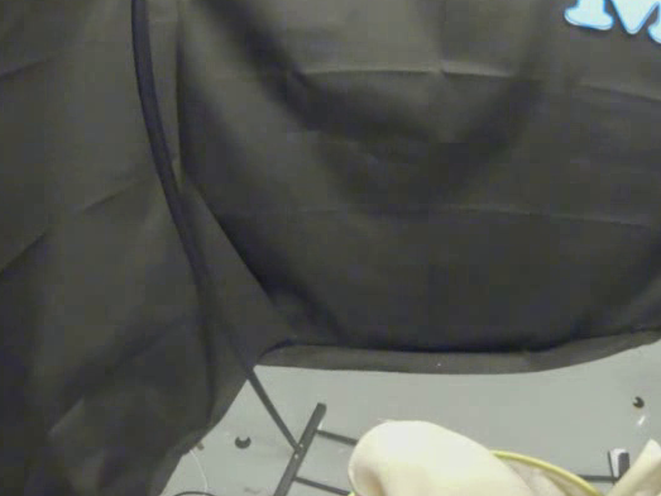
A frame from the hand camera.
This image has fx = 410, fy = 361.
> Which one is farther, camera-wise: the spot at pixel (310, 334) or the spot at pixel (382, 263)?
the spot at pixel (310, 334)
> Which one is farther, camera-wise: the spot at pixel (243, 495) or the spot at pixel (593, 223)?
the spot at pixel (243, 495)
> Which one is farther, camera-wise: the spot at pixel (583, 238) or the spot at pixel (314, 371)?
the spot at pixel (314, 371)
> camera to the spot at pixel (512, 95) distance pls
0.644 metres
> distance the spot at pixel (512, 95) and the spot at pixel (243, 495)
1.239 metres
